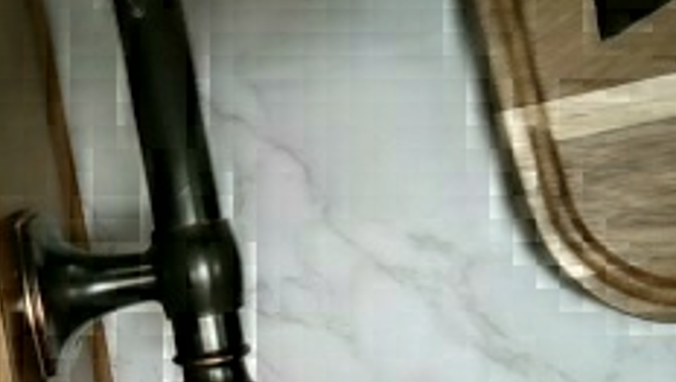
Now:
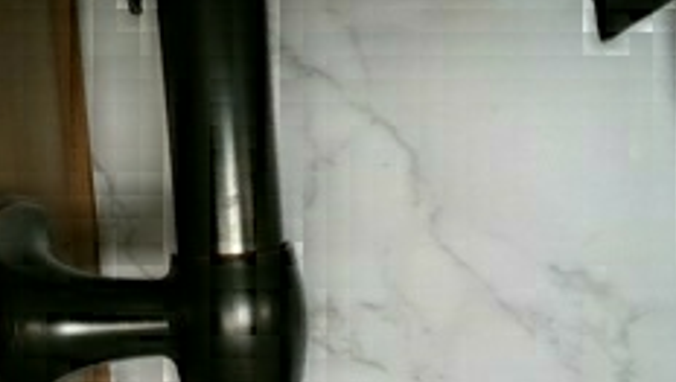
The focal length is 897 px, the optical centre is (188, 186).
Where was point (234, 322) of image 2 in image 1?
[197, 265]
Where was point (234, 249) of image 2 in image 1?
[191, 222]
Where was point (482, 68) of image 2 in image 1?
[345, 103]
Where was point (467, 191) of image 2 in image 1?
[346, 189]
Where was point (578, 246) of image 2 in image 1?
[426, 219]
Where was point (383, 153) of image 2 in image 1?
[285, 169]
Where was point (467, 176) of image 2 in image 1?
[345, 179]
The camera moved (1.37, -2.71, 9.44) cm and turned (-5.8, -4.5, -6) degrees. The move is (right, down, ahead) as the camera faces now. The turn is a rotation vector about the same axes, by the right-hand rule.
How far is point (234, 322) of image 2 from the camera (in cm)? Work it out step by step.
Same point in image 1: (197, 265)
Lens distortion: small
Without the rotation = (197, 265) rotated by (5.8, 4.5, 6) degrees = (264, 178)
Disparity in y = 178 − 322 = -144 px
Pixels from centre = 178 − 186 = -8 px
Depth = (focal length × move down − pixels from centre × move ahead) / disparity = (897 × (-2.71) − (-8) × 9.44) / (-144) = (-2430.87 − (-75.52)) / (-144) = -2355.35 / (-144) = 16.4 cm
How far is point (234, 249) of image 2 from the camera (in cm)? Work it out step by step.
Same point in image 1: (191, 222)
Lens distortion: small
Without the rotation = (191, 222) rotated by (5.8, 4.5, 6) degrees = (263, 135)
Disparity in y = 135 − 249 = -114 px
Pixels from centre = 135 − 186 = -51 px
Depth = (focal length × move down − pixels from centre × move ahead) / disparity = (897 × (-2.71) − (-51) × 9.44) / (-114) = (-2430.87 − (-481.44)) / (-114) = -1949.43 / (-114) = 17.1 cm
